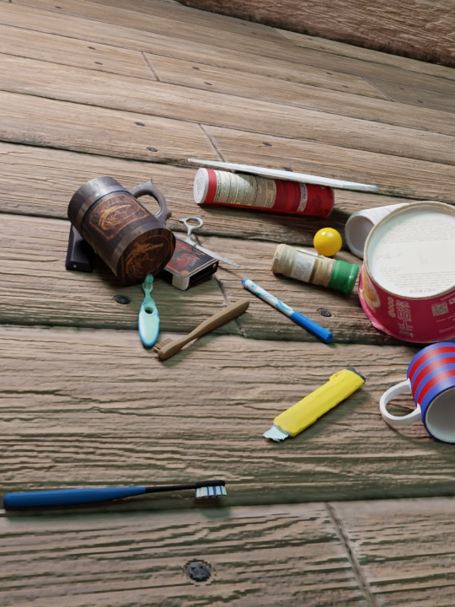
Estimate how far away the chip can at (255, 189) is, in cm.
118.2
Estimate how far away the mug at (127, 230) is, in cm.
89.7
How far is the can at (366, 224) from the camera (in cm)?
116.1
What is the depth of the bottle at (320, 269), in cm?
100.6
